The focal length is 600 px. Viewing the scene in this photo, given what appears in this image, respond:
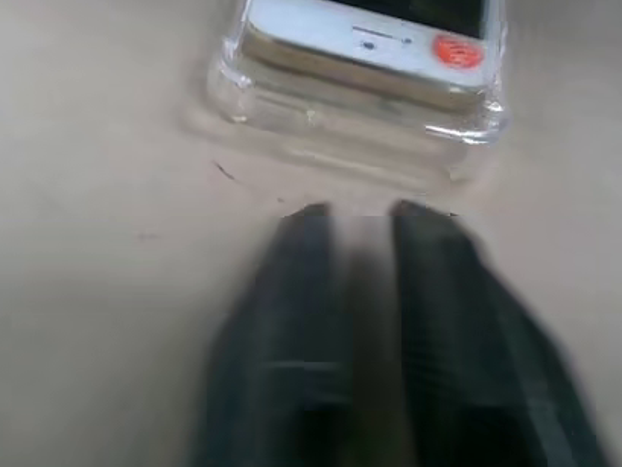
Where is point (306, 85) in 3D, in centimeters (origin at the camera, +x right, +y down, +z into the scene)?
(-0.1, -2.9, 11.4)

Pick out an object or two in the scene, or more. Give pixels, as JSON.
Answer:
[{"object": "clear plastic phone case", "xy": [276, 114]}]

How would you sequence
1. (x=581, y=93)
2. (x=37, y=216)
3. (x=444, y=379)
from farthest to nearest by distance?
(x=581, y=93) → (x=37, y=216) → (x=444, y=379)

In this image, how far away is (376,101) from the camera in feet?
0.380

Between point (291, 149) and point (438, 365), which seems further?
point (291, 149)

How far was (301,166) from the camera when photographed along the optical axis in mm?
116

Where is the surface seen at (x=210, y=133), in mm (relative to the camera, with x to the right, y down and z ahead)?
(-19, -20, 116)

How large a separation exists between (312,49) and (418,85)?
0.021 meters

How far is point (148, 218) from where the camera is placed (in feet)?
0.337

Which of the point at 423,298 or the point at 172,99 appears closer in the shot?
the point at 423,298

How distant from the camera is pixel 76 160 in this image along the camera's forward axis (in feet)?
0.349

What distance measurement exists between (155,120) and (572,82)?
0.093 metres

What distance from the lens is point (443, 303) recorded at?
70 mm

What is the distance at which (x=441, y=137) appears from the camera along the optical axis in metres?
0.118

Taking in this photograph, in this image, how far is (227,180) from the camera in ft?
0.361

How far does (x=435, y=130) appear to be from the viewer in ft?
0.387
